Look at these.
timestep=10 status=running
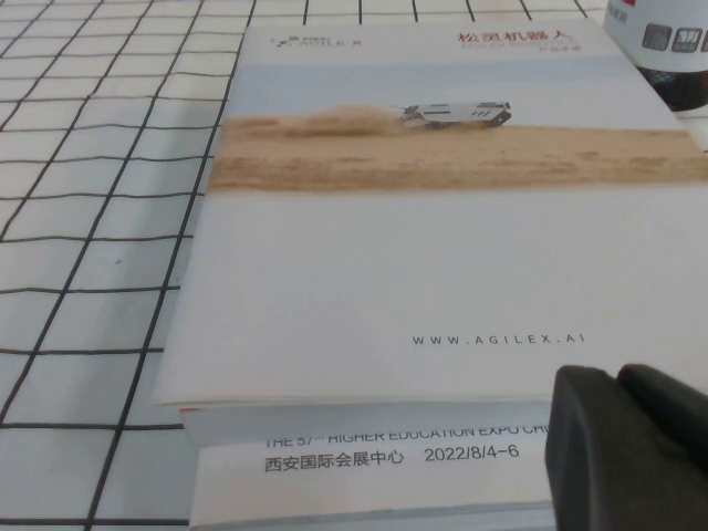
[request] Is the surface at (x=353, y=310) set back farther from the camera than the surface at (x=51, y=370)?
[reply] No.
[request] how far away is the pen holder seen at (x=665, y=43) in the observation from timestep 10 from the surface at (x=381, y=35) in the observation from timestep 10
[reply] About 18.0 centimeters.
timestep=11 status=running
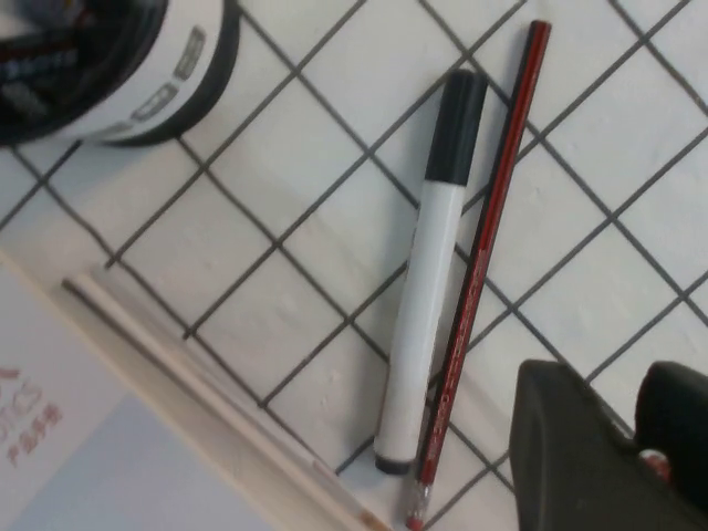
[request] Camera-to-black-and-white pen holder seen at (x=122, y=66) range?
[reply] About 16.9 centimeters.
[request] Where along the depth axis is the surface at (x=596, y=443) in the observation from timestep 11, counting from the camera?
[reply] About 8.4 centimeters.
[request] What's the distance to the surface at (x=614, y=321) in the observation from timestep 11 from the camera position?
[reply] About 25.0 centimeters.
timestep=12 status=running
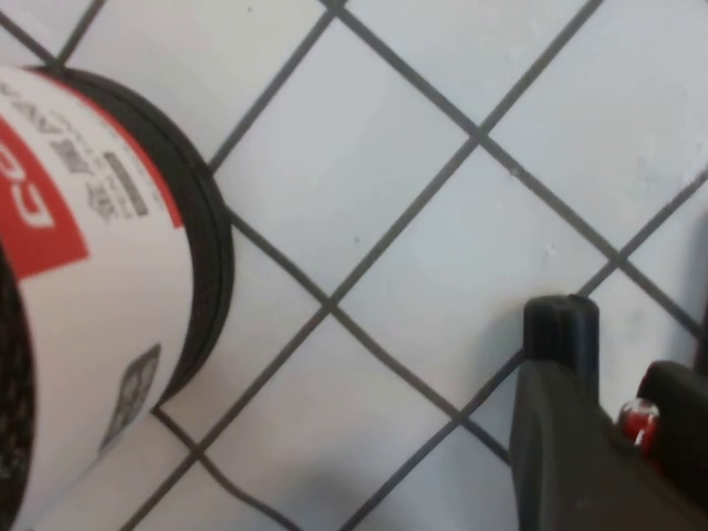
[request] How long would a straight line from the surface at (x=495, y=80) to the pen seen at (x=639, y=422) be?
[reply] About 7.1 centimeters.
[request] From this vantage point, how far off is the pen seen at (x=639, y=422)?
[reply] About 10.7 centimeters.
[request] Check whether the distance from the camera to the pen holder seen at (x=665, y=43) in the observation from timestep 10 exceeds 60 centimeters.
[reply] No.
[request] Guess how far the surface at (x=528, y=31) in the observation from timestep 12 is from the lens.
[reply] About 13.4 centimeters.
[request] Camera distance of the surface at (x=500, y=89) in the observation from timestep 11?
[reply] About 24.2 centimeters.
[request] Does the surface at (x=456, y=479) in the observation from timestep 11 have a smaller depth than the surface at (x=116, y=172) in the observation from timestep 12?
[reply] No.
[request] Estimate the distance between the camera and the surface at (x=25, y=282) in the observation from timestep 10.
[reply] About 33.4 centimeters.
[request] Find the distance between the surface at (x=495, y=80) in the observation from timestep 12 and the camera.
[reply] About 13.7 centimeters.
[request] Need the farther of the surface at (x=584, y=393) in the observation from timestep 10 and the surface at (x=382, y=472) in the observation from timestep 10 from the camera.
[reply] The surface at (x=382, y=472) in the observation from timestep 10.
